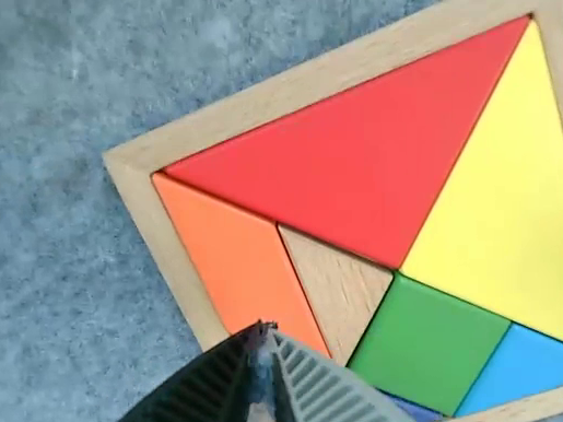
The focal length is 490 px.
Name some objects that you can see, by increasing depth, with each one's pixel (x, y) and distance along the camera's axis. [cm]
red triangle block: [361, 170], 12.9 cm
orange parallelogram block: [239, 257], 13.6 cm
yellow triangle block: [343, 291], 14.0 cm
green square block: [423, 346], 14.2 cm

